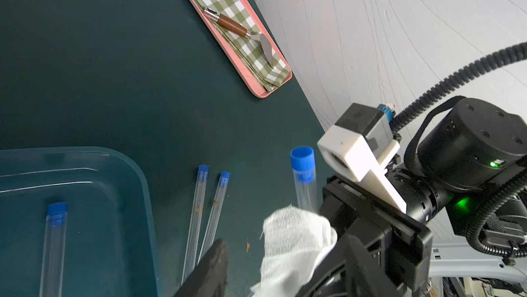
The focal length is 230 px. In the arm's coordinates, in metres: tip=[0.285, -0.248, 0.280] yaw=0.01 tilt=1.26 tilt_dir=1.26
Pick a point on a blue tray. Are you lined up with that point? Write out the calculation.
Blue tray: at (15, 181)
Going straight down, the gripper lands at: (110, 289)
Gap right in the picture: about -0.115 m
Gap up in the picture: about 0.076 m
Picture right, in the arm's axes = (cos(yaw), sin(yaw)) = (cos(0.01), sin(0.01)) = (1.000, 0.010)
Picture up, in the arm's axes = (-sin(yaw), cos(yaw)) = (-0.010, 1.000)
Move = gap right * picture right + gap up * picture up = -0.115 * (1.000, 0.010) + 0.076 * (-0.010, 1.000) = (-0.116, 0.075) m
Target = tip + move = (0.285, -0.248) + (-0.116, 0.075) = (0.169, -0.173) m
Length of the move = sqrt((-0.116)^2 + 0.075^2) = 0.138 m
Lined up (within 0.02 m)? 0.138 >= 0.02, so no
